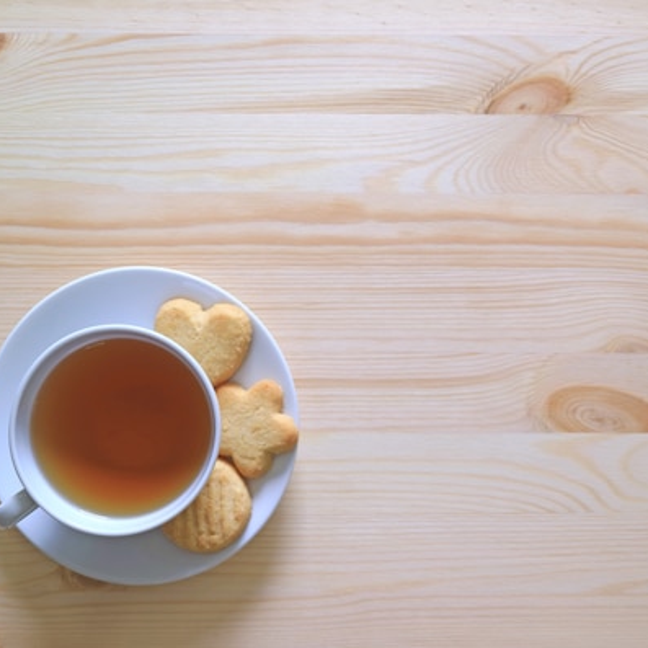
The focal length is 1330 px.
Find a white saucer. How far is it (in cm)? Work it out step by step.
Pixel: (134, 310)
Opposite edges: (105, 271), (137, 581)
Apparent span = √((137 - 105)² + (581 - 271)²) = 312 px
Real span ≈ 14.4 cm
Depth = focal length × real span / apparent span = 1330 × 14.4 / 312 = 61.4 cm
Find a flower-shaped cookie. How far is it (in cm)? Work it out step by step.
Pixel: (255, 426)
Opposite edges: (250, 389), (260, 475)
Apparent span = √((260 - 250)² + (475 - 389)²) = 87 px
Real span ≈ 4.0 cm
Depth = focal length × real span / apparent span = 1330 × 4.0 / 87 = 61.1 cm
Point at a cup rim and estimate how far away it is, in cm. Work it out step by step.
Pixel: (41, 480)
Opposite edges: (98, 534), (102, 325)
Apparent span = √((102 - 98)² + (534 - 325)²) = 209 px
Real span ≈ 9.1 cm
Depth = focal length × real span / apparent span = 1330 × 9.1 / 209 = 57.9 cm
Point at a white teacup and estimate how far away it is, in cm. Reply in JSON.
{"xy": [111, 433], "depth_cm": 59.8}
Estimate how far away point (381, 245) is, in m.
0.668
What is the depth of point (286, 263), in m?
0.665
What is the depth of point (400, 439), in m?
0.657
